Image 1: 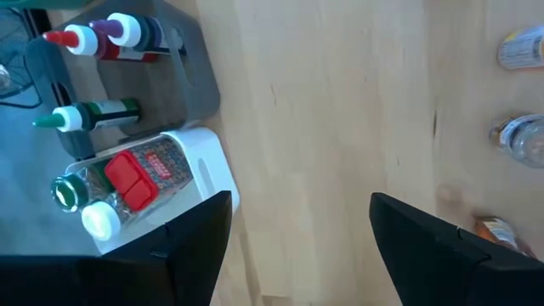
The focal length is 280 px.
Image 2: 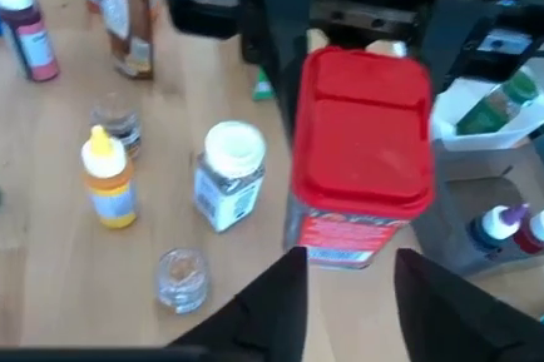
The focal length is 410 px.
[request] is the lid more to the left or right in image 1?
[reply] left
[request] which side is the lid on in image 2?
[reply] right
